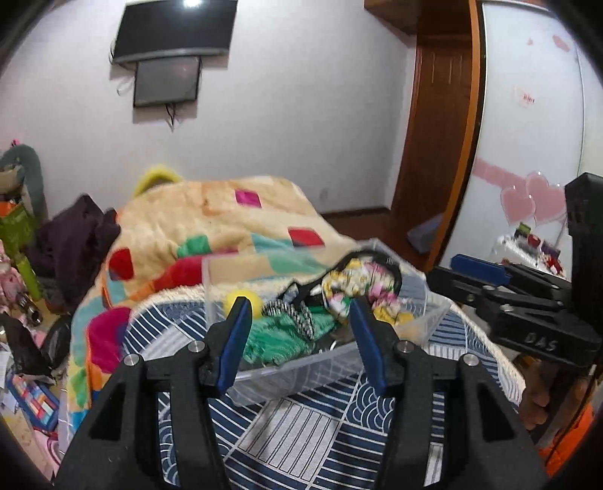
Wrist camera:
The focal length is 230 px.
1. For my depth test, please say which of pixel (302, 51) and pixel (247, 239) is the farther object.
Pixel (302, 51).
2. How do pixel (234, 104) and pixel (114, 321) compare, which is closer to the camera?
Pixel (114, 321).
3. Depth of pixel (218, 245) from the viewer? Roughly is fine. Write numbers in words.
Five hundred thirty-five millimetres.
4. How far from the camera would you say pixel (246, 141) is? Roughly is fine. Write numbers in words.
One thousand three hundred seventy-four millimetres.
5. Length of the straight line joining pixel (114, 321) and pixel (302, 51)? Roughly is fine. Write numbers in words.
One thousand seven hundred forty-eight millimetres.
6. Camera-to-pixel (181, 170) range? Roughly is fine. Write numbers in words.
One thousand two hundred fifty millimetres.
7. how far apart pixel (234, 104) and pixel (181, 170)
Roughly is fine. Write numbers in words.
Five hundred twenty-five millimetres.
